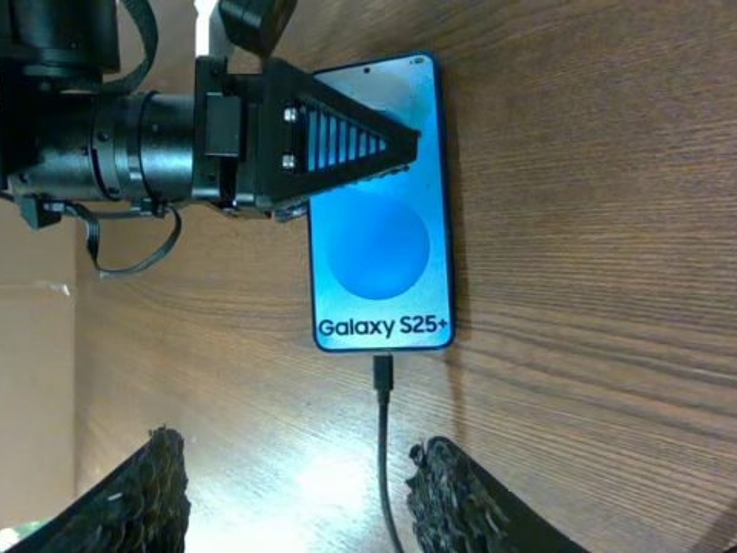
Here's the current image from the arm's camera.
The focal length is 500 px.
sideways move needed to align with the phone? I need it in centimeters.
Answer:
Right by 3.8cm.
